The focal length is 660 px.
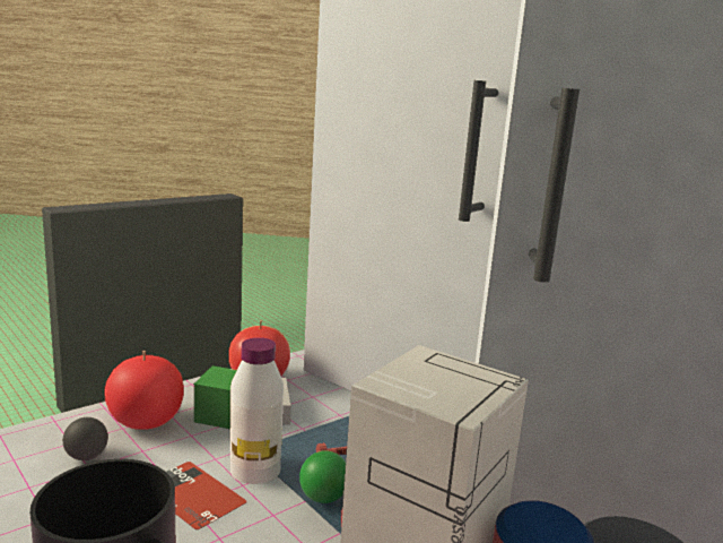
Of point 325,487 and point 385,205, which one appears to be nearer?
point 325,487

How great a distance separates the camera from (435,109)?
2.108 feet

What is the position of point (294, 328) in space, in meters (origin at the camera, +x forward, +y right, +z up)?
(2.771, -0.280, -0.238)

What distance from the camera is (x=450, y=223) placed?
2.154 ft

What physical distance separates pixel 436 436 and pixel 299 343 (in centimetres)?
232.6

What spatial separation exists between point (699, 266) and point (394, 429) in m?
0.270

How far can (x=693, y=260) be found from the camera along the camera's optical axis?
469 millimetres

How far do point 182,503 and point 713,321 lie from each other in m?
0.449

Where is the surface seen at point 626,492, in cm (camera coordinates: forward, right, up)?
(52.6, 21.0, -17.5)

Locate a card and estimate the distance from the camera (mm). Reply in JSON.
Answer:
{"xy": [201, 496], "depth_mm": 583}

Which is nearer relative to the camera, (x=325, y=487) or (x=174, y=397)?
(x=325, y=487)

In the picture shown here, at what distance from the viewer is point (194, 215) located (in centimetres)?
208.1

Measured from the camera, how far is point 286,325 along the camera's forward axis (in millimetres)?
2801

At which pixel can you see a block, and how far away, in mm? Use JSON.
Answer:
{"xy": [214, 397], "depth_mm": 686}

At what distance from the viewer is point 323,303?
78.5 cm

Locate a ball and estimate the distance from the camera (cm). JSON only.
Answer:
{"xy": [85, 438], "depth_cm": 60.4}

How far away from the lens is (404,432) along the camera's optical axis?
1.116 ft

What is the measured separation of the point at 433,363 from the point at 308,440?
331mm

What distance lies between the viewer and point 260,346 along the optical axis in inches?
22.98

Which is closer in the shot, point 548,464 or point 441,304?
point 548,464
